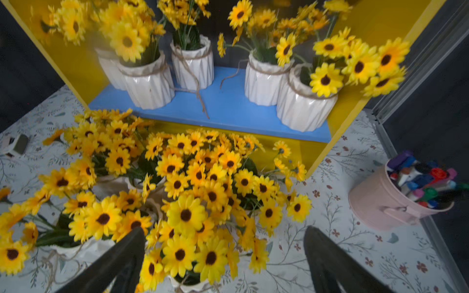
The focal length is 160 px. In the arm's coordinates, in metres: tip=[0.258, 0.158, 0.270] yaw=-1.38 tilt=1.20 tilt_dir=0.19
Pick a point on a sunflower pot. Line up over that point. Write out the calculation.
Sunflower pot: at (149, 80)
Going straight down, the gripper lands at: (227, 266)
Error right in the image ≈ -0.145 m
Error up in the image ≈ 0.254 m
Image right, in the arm's axes = (cos(yaw), sin(yaw)) = (cos(-1.38), sin(-1.38)) = (0.190, -0.982)
Image up, in the arm's axes = (-sin(yaw), cos(yaw)) = (0.982, 0.190)
Move = error right × image right + error up × image up = -0.145 × (0.190, -0.982) + 0.254 × (0.982, 0.190) = (0.222, 0.191) m
New position = tip + move = (0.258, 0.158) + (0.222, 0.191) = (0.480, 0.349) m
Distance to move = √(0.222² + 0.191²) = 0.293 m
Lined up to begin with (within 0.02 m)? 0.293 ≥ 0.02, so no
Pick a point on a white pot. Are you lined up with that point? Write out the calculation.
White pot: at (201, 65)
Going straight down, the gripper lands at: (227, 266)
Error right in the image ≈ -0.057 m
Error up in the image ≈ 0.315 m
Image right, in the arm's axes = (cos(yaw), sin(yaw)) = (cos(-1.38), sin(-1.38)) = (0.190, -0.982)
Image up, in the arm's axes = (-sin(yaw), cos(yaw)) = (0.982, 0.190)
Move = error right × image right + error up × image up = -0.057 × (0.190, -0.982) + 0.315 × (0.982, 0.190) = (0.298, 0.116) m
New position = tip + move = (0.258, 0.158) + (0.298, 0.116) = (0.556, 0.274) m
Distance to move = √(0.298² + 0.116²) = 0.320 m
Lined up (within 0.02 m)? 0.320 ≥ 0.02, so no
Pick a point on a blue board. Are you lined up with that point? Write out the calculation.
Blue board: at (235, 114)
Going straight down, the gripper lands at: (227, 266)
Error right in the image ≈ 0.014 m
Error up in the image ≈ 0.242 m
Image right, in the arm's axes = (cos(yaw), sin(yaw)) = (cos(-1.38), sin(-1.38)) = (0.190, -0.982)
Image up, in the arm's axes = (-sin(yaw), cos(yaw)) = (0.982, 0.190)
Move = error right × image right + error up × image up = 0.014 × (0.190, -0.982) + 0.242 × (0.982, 0.190) = (0.240, 0.032) m
New position = tip + move = (0.258, 0.158) + (0.240, 0.032) = (0.498, 0.190) m
Distance to move = √(0.240² + 0.032²) = 0.242 m
Lined up (within 0.02 m)? 0.242 ≥ 0.02, so no
